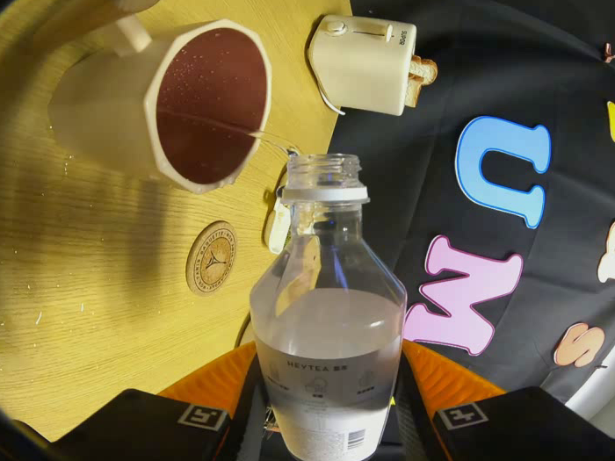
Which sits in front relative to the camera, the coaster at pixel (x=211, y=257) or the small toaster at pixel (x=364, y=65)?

The coaster, by the look of it.

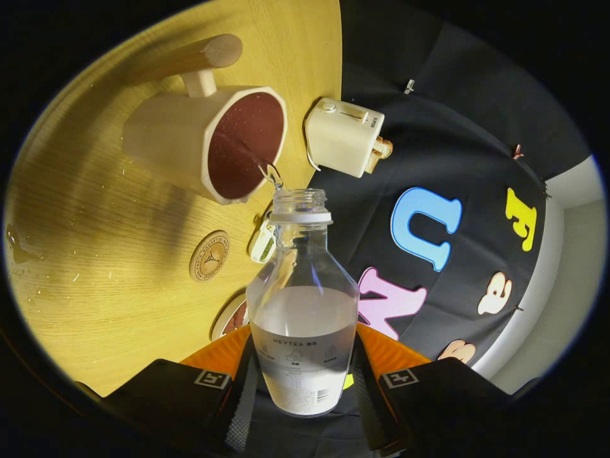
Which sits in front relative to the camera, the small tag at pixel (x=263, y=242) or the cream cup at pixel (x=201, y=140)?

The cream cup, by the look of it.

